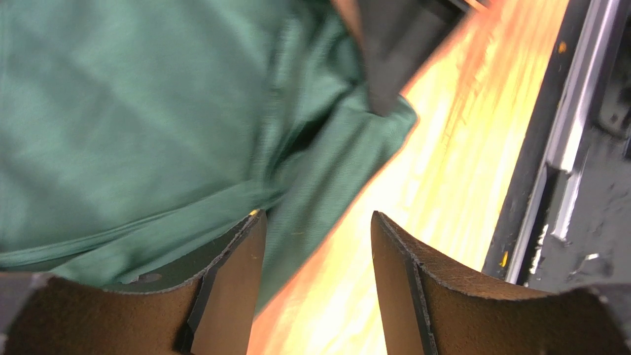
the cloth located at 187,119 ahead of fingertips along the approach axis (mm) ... 76
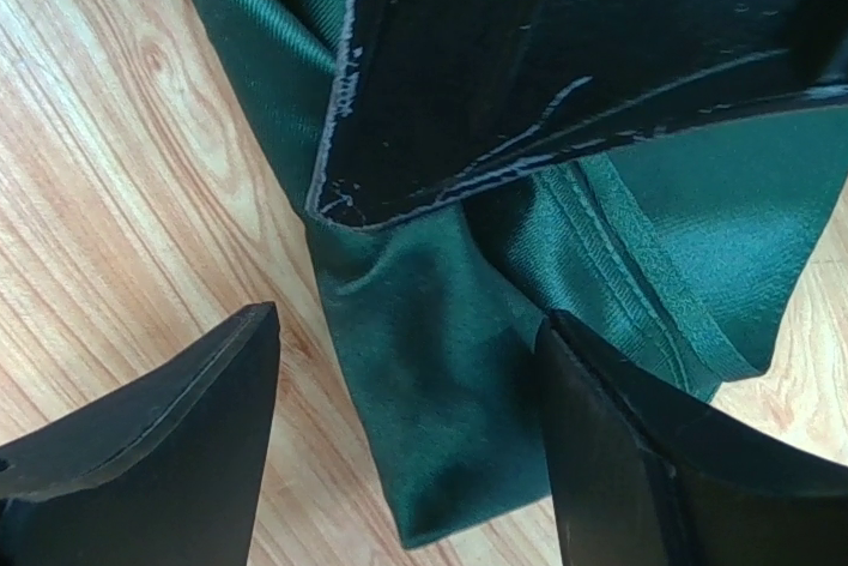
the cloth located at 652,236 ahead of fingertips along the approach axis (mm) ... 42
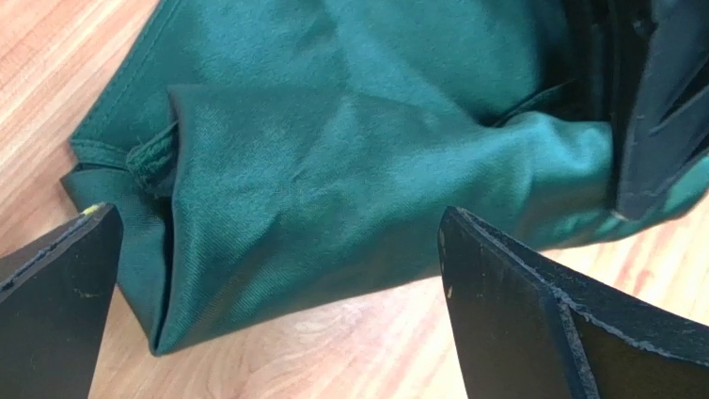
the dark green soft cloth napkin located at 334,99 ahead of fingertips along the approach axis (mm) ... 60
